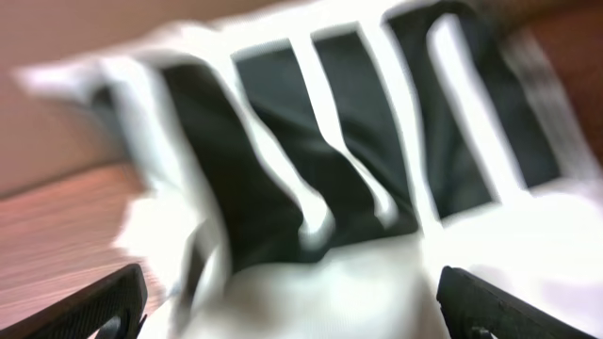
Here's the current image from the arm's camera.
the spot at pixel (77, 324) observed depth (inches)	2.6
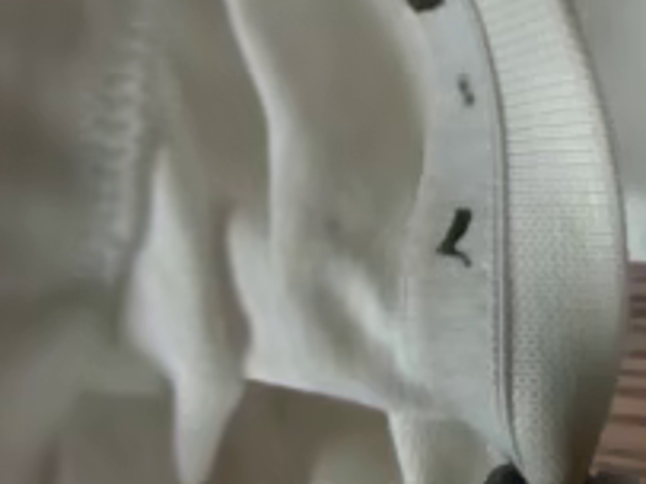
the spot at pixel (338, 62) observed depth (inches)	6.8
